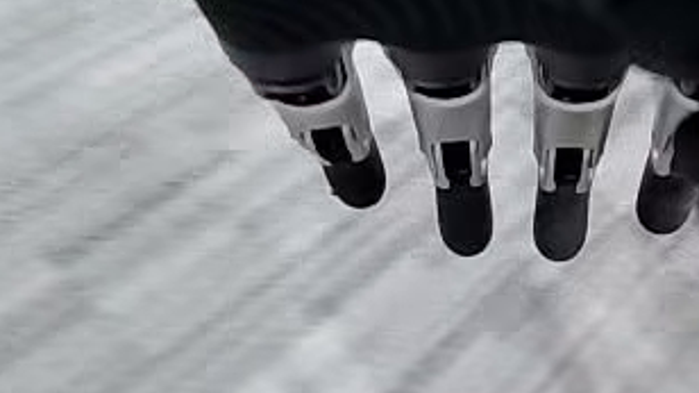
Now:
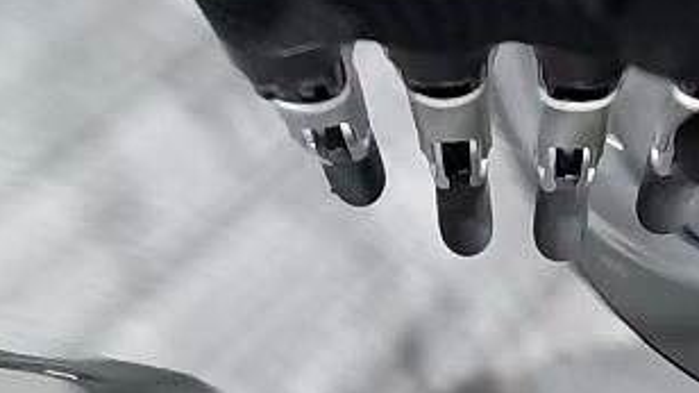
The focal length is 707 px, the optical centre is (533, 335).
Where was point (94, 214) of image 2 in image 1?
[354, 341]
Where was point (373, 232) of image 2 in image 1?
[567, 348]
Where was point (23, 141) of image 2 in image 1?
[305, 287]
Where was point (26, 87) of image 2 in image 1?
[308, 247]
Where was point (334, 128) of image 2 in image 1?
on the gripper
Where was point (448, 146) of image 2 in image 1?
on the gripper
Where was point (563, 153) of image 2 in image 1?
on the gripper
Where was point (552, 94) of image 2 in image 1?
on the gripper
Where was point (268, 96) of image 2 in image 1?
on the gripper
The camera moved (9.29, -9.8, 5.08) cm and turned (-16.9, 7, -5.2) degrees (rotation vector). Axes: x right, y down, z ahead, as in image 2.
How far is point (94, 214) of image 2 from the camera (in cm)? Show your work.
In image 1: (354, 341)
Lens distortion: small
With the camera's turn undone = (354, 341) rotated by (16.9, -7, 5.2) degrees = (257, 100)
Parallax in x = 257 - 94 = 163 px
Pixels from centre = 257 - 533 = -276 px
Depth = (focal length * move right - pixels from centre * move ahead) / parallax = (707 * 9.29 - (-276) * 5.08) / 163 = (6568.03 - (-1402.08)) / 163 = 7970.11 / 163 = 48.9 cm
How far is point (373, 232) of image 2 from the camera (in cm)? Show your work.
In image 1: (567, 348)
Lens distortion: small
With the camera's turn undone = (567, 348) rotated by (16.9, -7, 5.2) degrees = (488, 133)
Parallax in x = 488 - 373 = 115 px
Pixels from centre = 488 - 533 = -45 px
Depth = (focal length * move right - pixels from centre * move ahead) / parallax = (707 * 9.29 - (-45) * 5.08) / 115 = (6568.03 - (-228.6)) / 115 = 6796.63 / 115 = 59.1 cm
